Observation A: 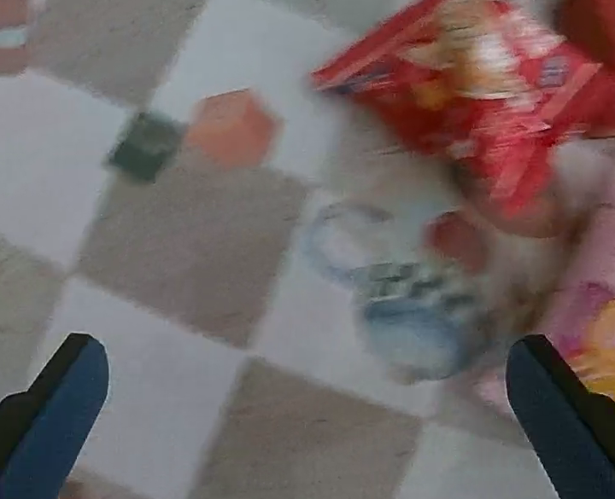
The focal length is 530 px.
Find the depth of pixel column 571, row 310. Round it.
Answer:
0.16 metres
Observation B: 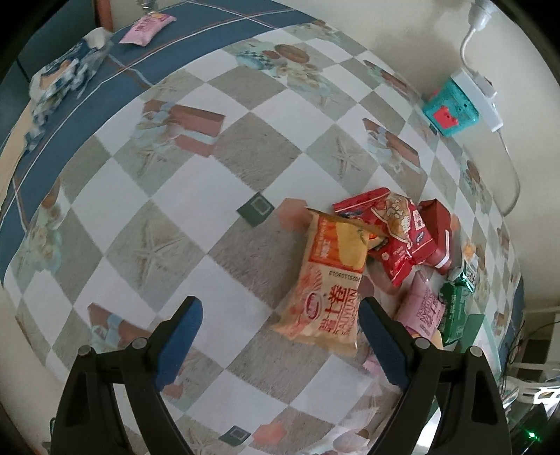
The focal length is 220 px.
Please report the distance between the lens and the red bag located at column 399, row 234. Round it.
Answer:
0.15 metres
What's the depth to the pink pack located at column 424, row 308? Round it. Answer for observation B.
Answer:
0.16 metres
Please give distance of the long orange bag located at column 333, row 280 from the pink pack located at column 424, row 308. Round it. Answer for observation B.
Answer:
0.11 metres
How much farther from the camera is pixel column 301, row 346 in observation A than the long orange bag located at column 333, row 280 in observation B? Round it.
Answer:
0.04 metres
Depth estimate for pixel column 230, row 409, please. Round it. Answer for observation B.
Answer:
0.14 metres
